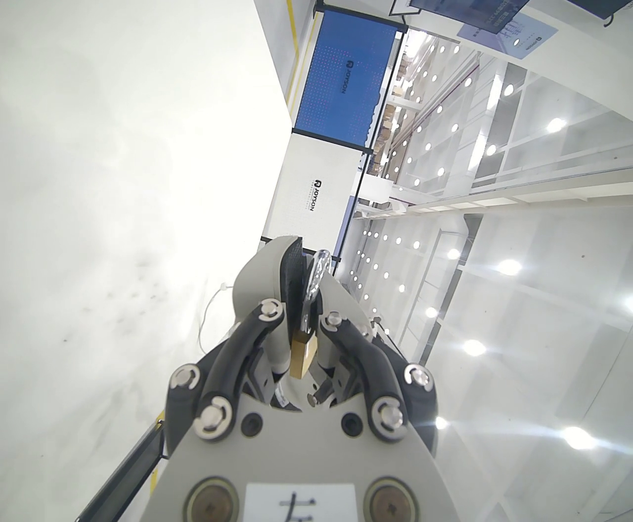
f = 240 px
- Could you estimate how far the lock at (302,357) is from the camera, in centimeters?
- ~11.9 cm
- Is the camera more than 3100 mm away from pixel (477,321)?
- Yep
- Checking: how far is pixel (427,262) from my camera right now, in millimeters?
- ~5459 mm
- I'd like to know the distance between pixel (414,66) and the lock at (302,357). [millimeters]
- ~8020 mm
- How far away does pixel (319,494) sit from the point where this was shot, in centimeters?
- ~5.0 cm
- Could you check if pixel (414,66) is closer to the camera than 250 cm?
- Nope
